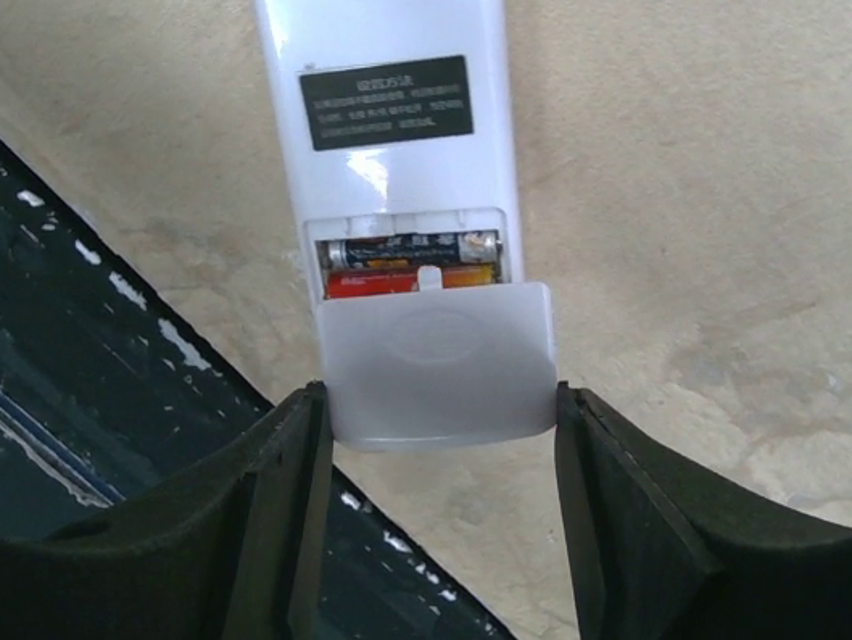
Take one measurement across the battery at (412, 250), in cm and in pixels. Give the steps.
Physical size ≈ 4.2 cm
Endpoints: (326, 256), (498, 246)
Size in pixels = sqrt((498 - 326)^2 + (256 - 246)^2) = 172 px
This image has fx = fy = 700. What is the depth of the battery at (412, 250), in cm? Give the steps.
Distance from the camera = focal length * physical size / size in pixels = 700 * 4.2 / 172 = 17.1 cm
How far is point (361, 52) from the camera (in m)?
0.149
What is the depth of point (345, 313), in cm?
14.3
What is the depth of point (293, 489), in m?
0.101
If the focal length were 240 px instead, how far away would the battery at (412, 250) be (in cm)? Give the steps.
Distance from the camera = focal length * physical size / size in pixels = 240 * 4.2 / 172 = 5.9 cm
